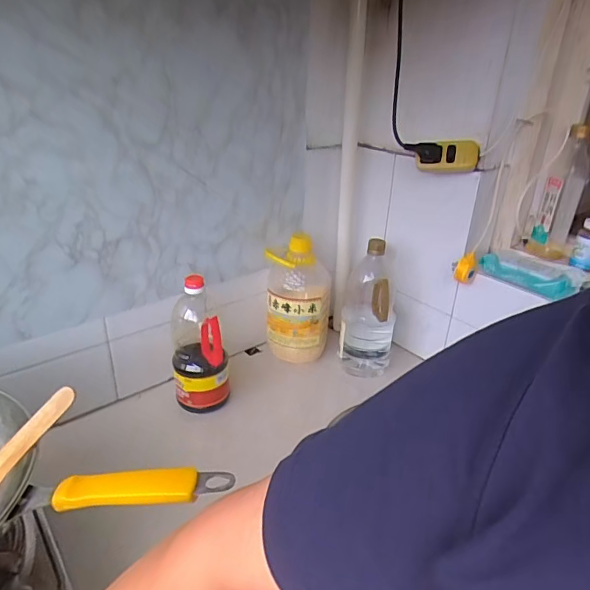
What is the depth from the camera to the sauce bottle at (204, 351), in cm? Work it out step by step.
Opposite edges: (189, 274), (205, 411)
Real size across the line of sight ≈ 24.9 cm
Apparent size = sqrt((205 - 189)^2 + (411 - 274)^2) = 138 px
Focal length ≈ 470 px
Distance from the camera = focal length * real size / apparent size = 470 * 24.9 / 138 = 84.8 cm
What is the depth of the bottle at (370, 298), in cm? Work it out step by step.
Opposite edges: (375, 237), (364, 377)
Real size across the line of sight ≈ 27.8 cm
Apparent size = sqrt((375 - 364)^2 + (377 - 237)^2) = 140 px
Distance from the camera = focal length * real size / apparent size = 470 * 27.8 / 140 = 93.3 cm
